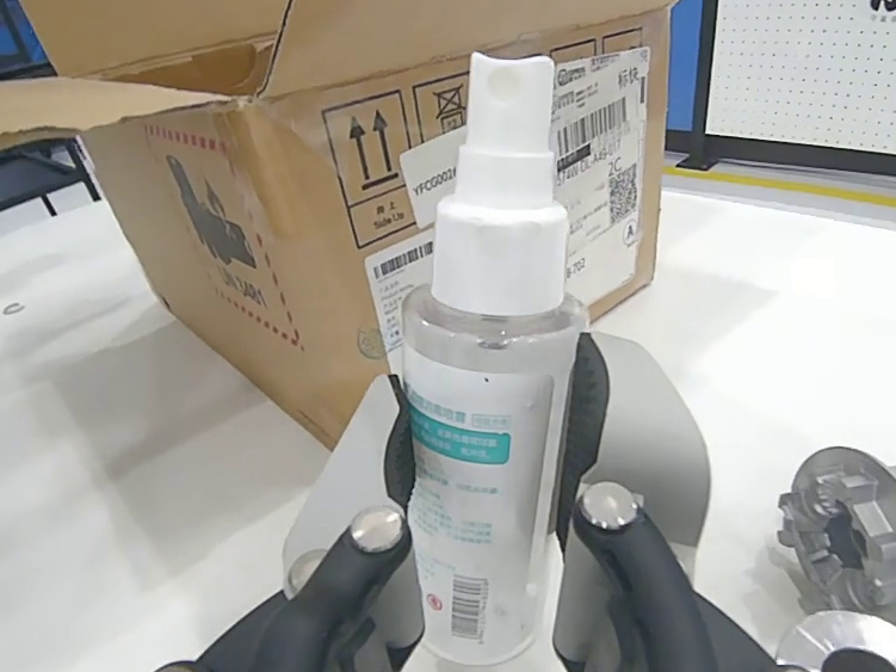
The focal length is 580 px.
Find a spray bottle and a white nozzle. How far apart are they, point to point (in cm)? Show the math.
Spray bottle: at (488, 343), depth: about 10.1 cm
White nozzle: at (499, 247), depth: about 9.9 cm
Difference across the image: about 1.6 cm
Depth difference = 10.1 - 9.9 = 0.2 cm
Total distance = sqrt(difference across the image^2 + depth difference^2) = sqrt(1.6^2 + 0.2^2) = 1.6 cm
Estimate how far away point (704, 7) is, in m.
2.107
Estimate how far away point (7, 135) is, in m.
0.128
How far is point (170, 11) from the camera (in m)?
0.397
